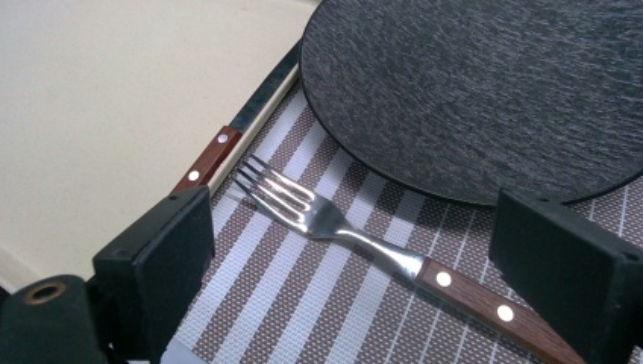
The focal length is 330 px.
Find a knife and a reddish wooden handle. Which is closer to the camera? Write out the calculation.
Knife: at (216, 153), depth: about 18.7 cm
Reddish wooden handle: at (492, 308), depth: about 14.0 cm
Compare the depths: 14.0 < 18.7
Answer: reddish wooden handle
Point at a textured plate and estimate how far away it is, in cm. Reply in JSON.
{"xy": [476, 94], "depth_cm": 19.5}
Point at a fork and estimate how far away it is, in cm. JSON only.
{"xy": [293, 205], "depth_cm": 18.2}
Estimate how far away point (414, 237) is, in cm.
16.8
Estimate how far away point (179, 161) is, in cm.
20.3
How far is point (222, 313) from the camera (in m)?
0.16
